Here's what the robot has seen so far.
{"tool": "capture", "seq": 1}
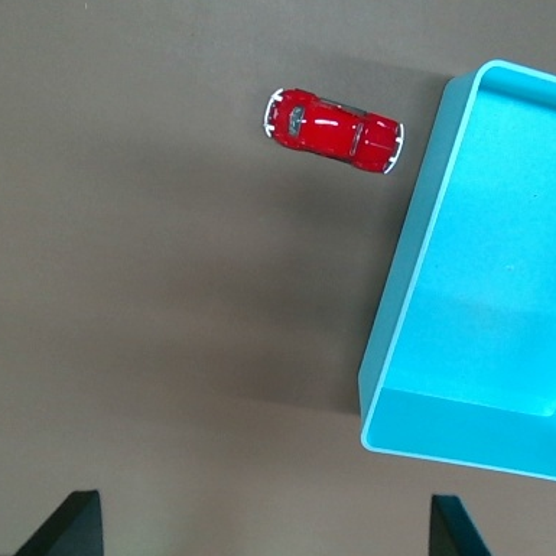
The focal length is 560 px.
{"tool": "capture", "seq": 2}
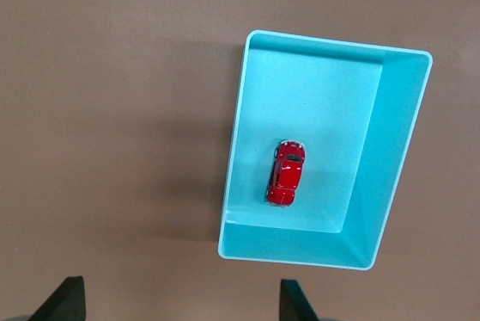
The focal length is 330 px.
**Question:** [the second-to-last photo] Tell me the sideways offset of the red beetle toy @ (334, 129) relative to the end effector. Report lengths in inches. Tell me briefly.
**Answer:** 1.4 in to the right, more or less.

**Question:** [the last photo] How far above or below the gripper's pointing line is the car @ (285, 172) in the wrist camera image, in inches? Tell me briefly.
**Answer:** Looks like 0.3 in up.

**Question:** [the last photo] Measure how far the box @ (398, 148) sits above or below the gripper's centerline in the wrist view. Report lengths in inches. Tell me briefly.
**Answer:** Roughly 2.0 in up.

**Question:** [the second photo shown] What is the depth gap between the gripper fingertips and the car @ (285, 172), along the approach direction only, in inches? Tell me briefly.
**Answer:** Approximately 14.2 in.

